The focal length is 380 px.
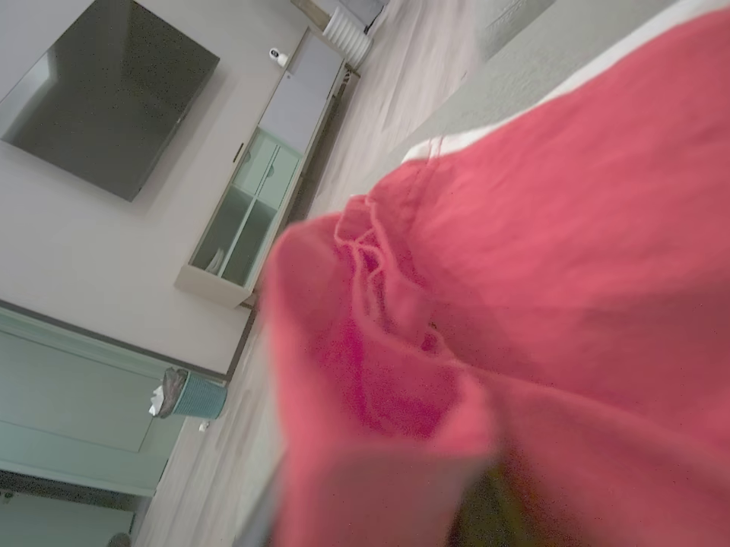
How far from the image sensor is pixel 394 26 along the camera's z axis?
279.7cm

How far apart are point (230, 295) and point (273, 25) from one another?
2231mm

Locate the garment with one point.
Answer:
(623, 229)

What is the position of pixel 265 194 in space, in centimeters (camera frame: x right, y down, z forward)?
(-58.5, -45.9, 228.9)

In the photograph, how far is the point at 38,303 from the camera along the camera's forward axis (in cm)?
186.9

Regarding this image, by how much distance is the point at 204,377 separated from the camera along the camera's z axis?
2.125 meters

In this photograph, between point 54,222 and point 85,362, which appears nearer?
point 54,222

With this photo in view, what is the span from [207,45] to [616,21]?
316.3cm

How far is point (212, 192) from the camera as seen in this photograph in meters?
2.447

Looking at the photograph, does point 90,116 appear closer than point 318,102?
Yes

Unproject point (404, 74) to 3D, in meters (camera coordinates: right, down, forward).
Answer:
(0.207, -1.017, 1.979)

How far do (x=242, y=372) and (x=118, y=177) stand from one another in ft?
4.130

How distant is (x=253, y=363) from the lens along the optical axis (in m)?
1.993

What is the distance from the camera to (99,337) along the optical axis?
6.387 feet

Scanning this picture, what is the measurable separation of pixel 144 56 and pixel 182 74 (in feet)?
0.715

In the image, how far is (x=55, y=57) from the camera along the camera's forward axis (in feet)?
7.137

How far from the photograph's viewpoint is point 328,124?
3114 mm
